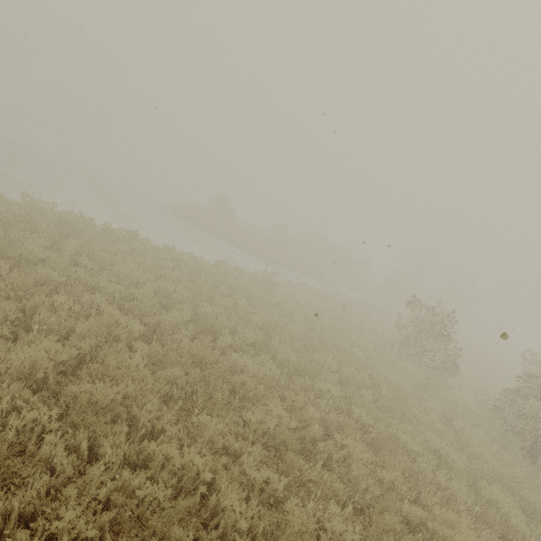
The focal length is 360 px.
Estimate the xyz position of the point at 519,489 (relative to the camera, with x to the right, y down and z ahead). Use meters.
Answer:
(5.57, 4.93, 8.28)

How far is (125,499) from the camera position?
163 inches

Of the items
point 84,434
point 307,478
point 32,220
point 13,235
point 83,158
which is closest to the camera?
point 84,434

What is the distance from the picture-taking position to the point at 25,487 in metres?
3.69

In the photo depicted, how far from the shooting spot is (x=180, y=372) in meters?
6.45

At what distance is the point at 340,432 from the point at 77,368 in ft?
16.7

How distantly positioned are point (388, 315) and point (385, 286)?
43.5ft

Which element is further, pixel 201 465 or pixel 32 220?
pixel 32 220

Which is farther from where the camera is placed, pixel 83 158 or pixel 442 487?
pixel 83 158

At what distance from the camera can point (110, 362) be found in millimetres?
5455

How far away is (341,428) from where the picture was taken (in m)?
7.21

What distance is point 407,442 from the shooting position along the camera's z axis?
7935mm

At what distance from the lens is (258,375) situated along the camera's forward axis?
24.9 ft

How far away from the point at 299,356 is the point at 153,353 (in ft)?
17.0

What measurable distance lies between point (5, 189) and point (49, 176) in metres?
6.99

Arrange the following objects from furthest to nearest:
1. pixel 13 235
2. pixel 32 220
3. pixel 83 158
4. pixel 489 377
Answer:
pixel 83 158 > pixel 489 377 > pixel 32 220 > pixel 13 235

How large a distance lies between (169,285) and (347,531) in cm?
717

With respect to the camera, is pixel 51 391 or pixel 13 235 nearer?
pixel 51 391
